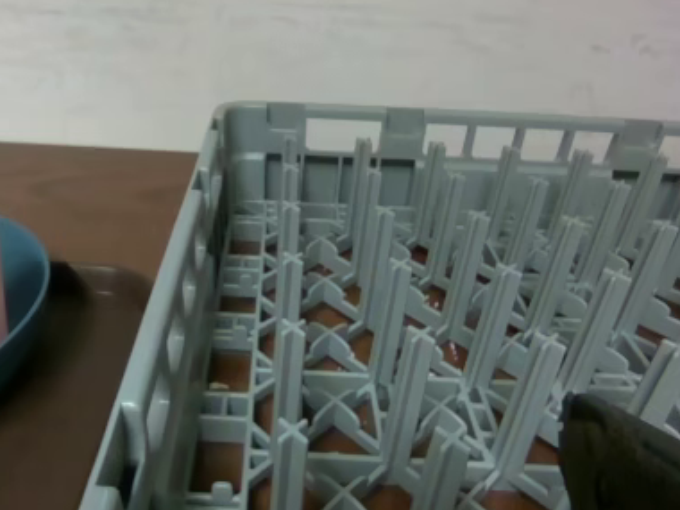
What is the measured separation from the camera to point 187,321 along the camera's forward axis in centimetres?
26.4

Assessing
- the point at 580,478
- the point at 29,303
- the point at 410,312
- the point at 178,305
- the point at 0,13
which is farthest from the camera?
the point at 0,13

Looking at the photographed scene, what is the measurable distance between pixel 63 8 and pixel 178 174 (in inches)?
7.46

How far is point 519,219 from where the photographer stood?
42.3 cm

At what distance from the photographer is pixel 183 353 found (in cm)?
25.4

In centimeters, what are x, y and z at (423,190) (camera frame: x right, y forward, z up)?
(6.2, 45.8, 5.0)

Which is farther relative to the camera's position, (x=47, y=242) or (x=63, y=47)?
(x=63, y=47)

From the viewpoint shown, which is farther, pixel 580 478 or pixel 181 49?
pixel 181 49

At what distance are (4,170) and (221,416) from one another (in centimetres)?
38.3

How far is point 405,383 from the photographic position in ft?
0.865

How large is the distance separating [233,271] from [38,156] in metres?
0.303

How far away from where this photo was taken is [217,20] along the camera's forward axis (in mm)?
525

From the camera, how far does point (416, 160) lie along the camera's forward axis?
459 millimetres

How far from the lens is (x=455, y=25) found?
1.772ft

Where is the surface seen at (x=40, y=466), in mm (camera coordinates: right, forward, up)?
(-147, 270, -104)

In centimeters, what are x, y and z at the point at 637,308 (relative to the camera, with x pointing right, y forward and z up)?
(18.2, 38.6, -3.3)

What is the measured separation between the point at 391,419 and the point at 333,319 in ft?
0.392

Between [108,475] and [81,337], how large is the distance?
198 millimetres

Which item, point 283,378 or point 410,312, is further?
point 410,312

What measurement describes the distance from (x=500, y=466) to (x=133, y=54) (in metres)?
0.472

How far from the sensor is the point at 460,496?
27.2cm

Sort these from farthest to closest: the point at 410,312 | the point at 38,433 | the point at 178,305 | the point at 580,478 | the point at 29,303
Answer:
the point at 410,312 → the point at 29,303 → the point at 38,433 → the point at 178,305 → the point at 580,478

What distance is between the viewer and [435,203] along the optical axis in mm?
460
